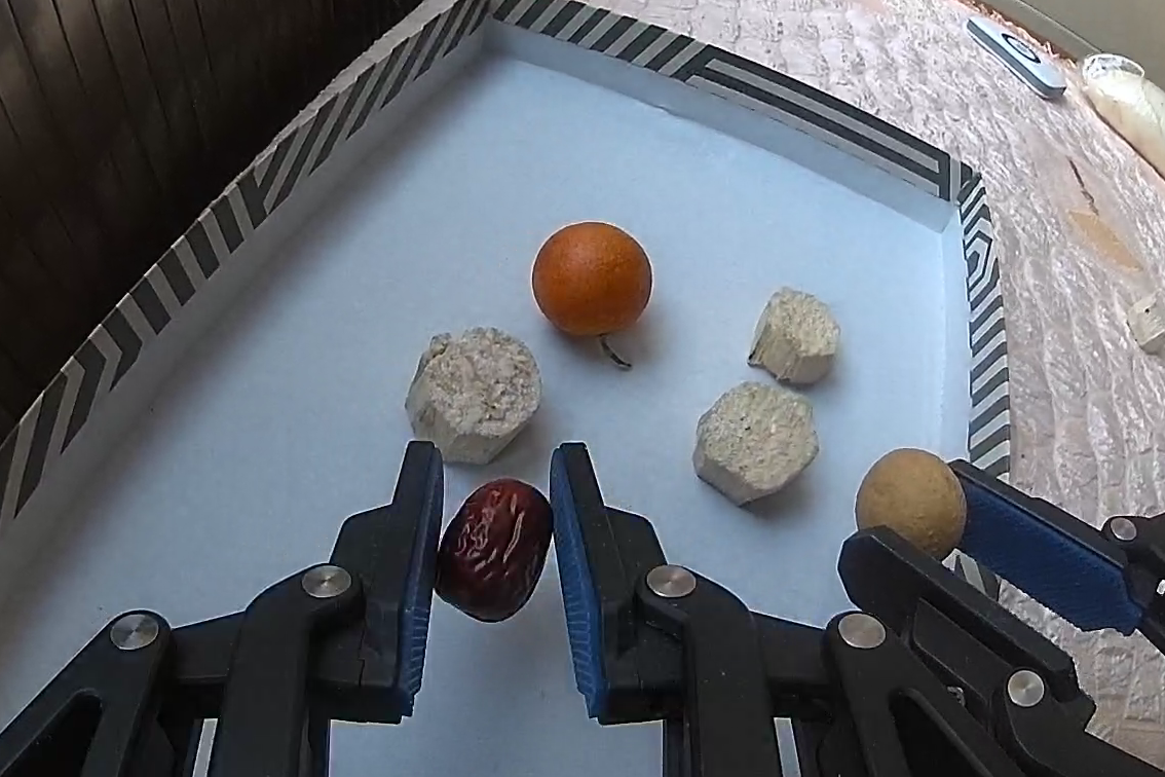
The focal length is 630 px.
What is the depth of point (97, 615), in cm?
12.5
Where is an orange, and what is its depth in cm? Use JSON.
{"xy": [594, 280], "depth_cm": 16.1}
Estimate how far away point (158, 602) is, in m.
0.130
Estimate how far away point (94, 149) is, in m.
0.265
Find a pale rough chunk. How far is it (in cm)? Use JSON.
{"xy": [475, 391], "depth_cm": 14.9}
